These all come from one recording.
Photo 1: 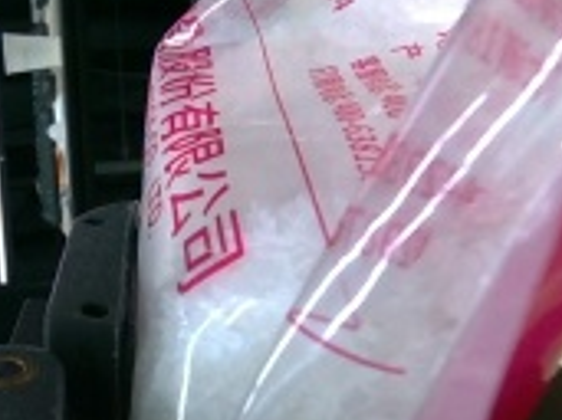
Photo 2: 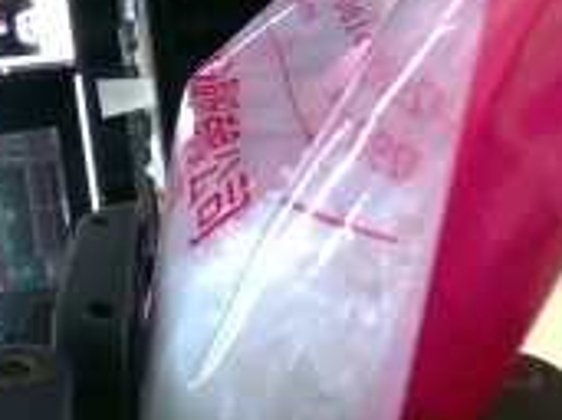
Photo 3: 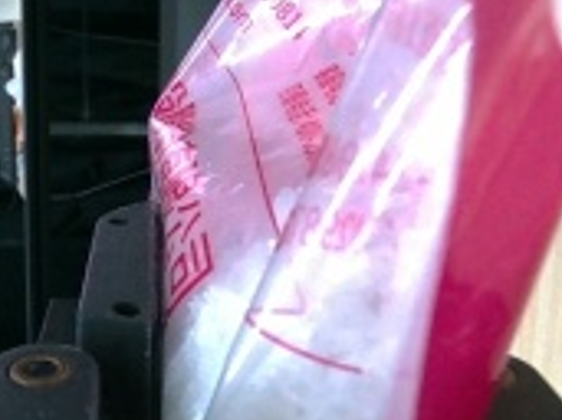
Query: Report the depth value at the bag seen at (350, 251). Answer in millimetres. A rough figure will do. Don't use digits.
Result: Sixty-two millimetres.
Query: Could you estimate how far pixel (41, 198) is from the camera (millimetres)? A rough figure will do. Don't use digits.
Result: One thousand one hundred ninety-seven millimetres.
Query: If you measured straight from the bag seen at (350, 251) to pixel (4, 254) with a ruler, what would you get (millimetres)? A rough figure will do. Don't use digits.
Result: One thousand nine hundred twenty-three millimetres.
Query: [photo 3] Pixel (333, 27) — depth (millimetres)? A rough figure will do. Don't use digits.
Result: Eighty-two millimetres.
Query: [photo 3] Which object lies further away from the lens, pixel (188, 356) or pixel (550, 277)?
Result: Pixel (550, 277).
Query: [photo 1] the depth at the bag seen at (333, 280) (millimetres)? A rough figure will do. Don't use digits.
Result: Sixty-nine millimetres.
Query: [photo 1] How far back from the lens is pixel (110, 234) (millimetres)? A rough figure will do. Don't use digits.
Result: One hundred millimetres.
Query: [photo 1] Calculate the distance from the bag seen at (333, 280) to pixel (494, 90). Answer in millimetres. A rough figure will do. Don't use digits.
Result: Twenty-two millimetres.
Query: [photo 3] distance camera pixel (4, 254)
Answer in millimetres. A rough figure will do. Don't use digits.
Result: One thousand eight hundred thirty millimetres.
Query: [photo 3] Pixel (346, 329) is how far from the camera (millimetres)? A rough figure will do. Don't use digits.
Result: Sixty-two millimetres.
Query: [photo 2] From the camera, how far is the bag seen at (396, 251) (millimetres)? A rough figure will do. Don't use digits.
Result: Sixty-four millimetres.
